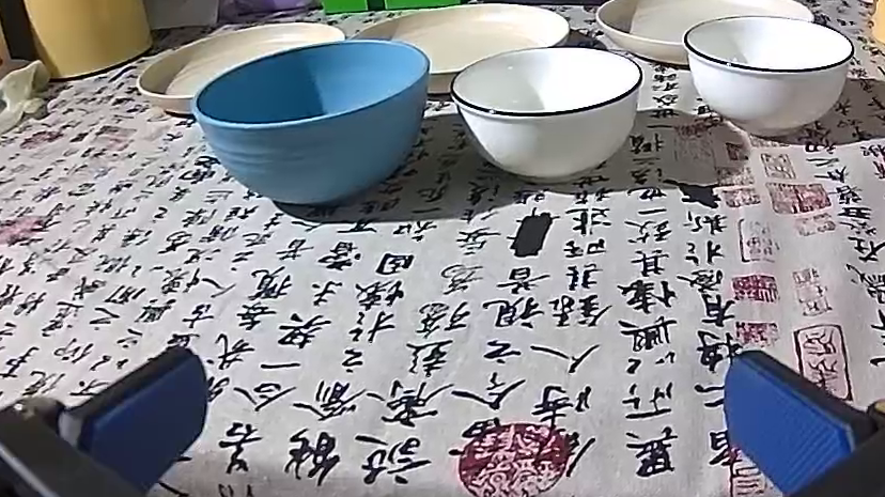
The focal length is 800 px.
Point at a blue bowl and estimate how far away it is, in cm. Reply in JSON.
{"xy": [320, 123], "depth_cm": 42.7}
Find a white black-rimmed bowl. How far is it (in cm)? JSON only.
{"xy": [765, 75], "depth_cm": 46.6}
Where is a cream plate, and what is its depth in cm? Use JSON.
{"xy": [456, 36], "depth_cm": 77.3}
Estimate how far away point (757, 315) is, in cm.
34.8
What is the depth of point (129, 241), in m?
0.477
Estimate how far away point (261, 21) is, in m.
0.967
